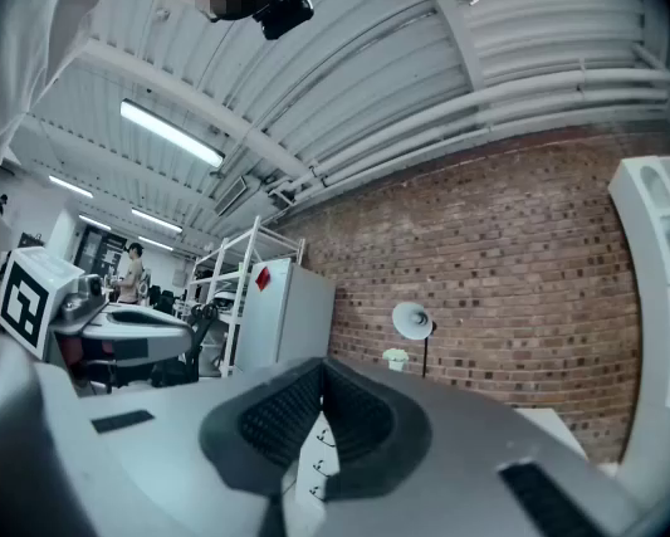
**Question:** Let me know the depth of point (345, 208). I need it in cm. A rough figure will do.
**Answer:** Somewhere near 192 cm.

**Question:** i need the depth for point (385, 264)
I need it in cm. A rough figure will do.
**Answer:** It's roughly 144 cm from the lens.

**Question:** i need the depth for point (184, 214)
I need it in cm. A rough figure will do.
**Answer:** Its depth is about 337 cm.

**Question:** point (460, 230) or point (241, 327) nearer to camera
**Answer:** Point (460, 230) is closer to the camera.

